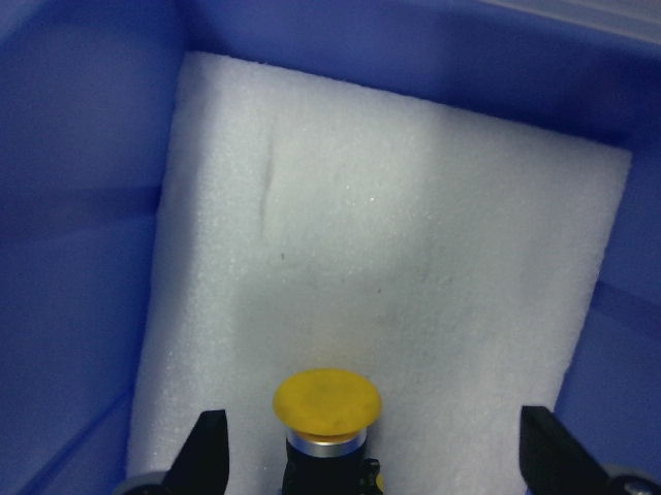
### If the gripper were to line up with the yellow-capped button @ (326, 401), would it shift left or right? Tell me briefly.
For alignment with the yellow-capped button @ (326, 401), the direction of travel is left.

